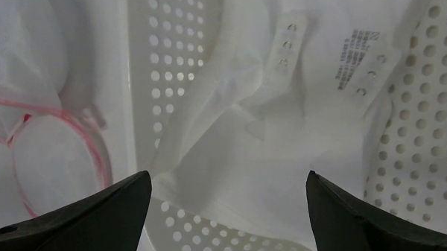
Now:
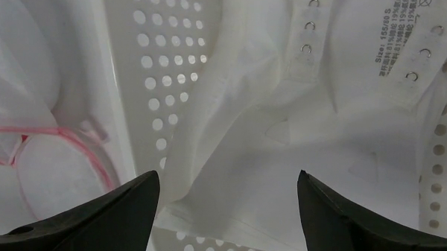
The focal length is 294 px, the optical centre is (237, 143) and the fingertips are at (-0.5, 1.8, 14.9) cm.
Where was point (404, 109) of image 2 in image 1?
[354, 117]
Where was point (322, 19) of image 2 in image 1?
[297, 41]
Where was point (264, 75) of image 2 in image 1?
[249, 80]
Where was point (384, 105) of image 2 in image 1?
[339, 113]
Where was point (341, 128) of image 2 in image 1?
[306, 129]
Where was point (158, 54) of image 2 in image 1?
[164, 53]
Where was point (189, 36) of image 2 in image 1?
[191, 43]
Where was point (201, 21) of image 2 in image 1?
[202, 32]
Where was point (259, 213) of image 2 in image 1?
[234, 195]
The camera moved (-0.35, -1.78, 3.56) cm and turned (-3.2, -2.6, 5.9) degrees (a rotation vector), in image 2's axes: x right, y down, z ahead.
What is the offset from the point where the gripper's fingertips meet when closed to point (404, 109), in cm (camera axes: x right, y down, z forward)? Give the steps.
In image 1: (354, 117)
Lens distortion: small
With the camera's turn undone = (354, 117) rotated by (3.2, 2.6, -5.9) degrees = (366, 87)
Parallax in x = 366 - 404 = -38 px
Pixels from centre = 366 - 237 = 129 px
Depth = (focal length * move right - pixels from centre * move ahead) / parallax = (294 * (-0.35) - 129 * 3.56) / (-38) = (-102.9 - 459.24) / (-38) = -562.14 / (-38) = 14.8 cm
Right of the camera = (x - centre x) * depth / focal length = (404 - 237) * 14.8 / 294 = 8.4 cm
Down from the camera = (y - centre y) * depth / focal length = (109 - 143) * 14.8 / 294 = -1.7 cm
Offset = (right, down, depth) - fingertips = (8.4, -1.7, 14.8) - (-0.5, 1.8, 14.9) = (8.9, -3.5, -0.1) cm
Between the fingers? no
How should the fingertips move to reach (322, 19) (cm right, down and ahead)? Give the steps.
In image 1: (297, 41)
Lens distortion: small
With the camera's turn undone = (297, 41) rotated by (3.2, 2.6, -5.9) degrees = (300, 15)
Parallax in x = 300 - 322 = -22 px
Pixels from centre = 300 - 237 = 63 px
Depth = (focal length * move right - pixels from centre * move ahead) / parallax = (294 * (-0.35) - 63 * 3.56) / (-22) = (-102.9 - 224.28) / (-22) = -327.18 / (-22) = 14.9 cm
Right of the camera = (x - centre x) * depth / focal length = (322 - 237) * 14.9 / 294 = 4.3 cm
Down from the camera = (y - centre y) * depth / focal length = (19 - 143) * 14.9 / 294 = -6.3 cm
Offset = (right, down, depth) - fingertips = (4.3, -6.3, 14.9) - (-0.5, 1.8, 14.9) = (4.8, -8.1, 0.0) cm
Between the fingers? no
